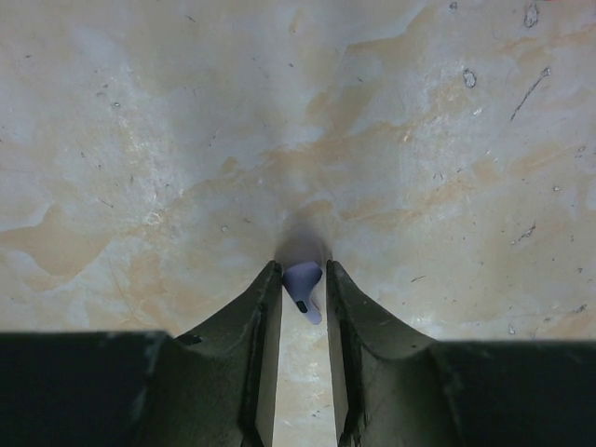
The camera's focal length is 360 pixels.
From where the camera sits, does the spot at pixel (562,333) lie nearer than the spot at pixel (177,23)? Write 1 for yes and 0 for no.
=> 0
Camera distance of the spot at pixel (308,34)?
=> 4.5 in
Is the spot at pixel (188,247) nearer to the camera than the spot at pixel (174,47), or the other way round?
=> the spot at pixel (174,47)
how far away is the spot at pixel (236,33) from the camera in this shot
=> 4.4 in
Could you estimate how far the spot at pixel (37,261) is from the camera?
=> 5.9 in
